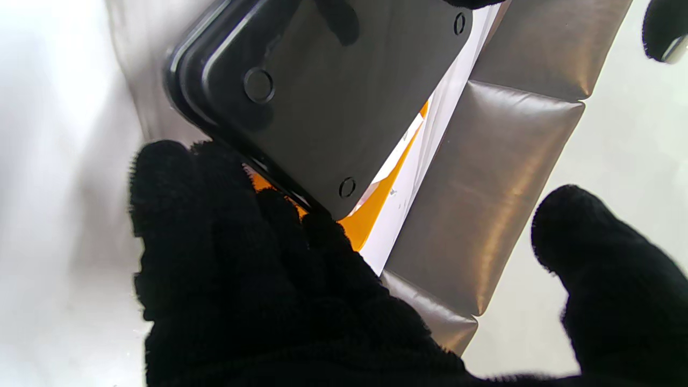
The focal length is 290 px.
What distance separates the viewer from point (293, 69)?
119 mm

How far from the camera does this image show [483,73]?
21.62 inches

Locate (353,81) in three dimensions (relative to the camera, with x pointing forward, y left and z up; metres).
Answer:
(0.144, -0.006, 0.055)

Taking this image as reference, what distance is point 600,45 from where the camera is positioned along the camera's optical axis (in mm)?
465

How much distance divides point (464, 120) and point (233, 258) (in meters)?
0.551

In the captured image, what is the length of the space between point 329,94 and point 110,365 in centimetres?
21.2

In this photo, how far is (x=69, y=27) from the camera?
0.115 meters

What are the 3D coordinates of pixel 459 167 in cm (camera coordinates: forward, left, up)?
(53.1, -21.1, 4.9)

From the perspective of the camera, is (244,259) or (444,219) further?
(444,219)

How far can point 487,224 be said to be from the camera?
1.586ft

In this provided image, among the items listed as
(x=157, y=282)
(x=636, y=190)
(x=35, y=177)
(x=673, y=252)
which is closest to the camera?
(x=157, y=282)

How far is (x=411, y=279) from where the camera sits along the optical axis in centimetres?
53.0

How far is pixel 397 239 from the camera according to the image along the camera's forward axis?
56.3 cm

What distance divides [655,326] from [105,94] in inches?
8.10

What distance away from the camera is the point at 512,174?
483 millimetres

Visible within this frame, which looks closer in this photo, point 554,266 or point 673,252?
point 554,266

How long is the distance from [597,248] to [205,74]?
130 mm

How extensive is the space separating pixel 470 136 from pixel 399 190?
0.180 meters

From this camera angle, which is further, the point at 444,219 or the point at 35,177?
the point at 444,219

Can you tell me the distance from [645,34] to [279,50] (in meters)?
0.154

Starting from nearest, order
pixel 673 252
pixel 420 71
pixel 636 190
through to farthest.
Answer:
pixel 420 71 < pixel 673 252 < pixel 636 190

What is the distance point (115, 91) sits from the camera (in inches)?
5.29

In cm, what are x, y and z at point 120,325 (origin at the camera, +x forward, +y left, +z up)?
(17.7, 13.5, -8.0)
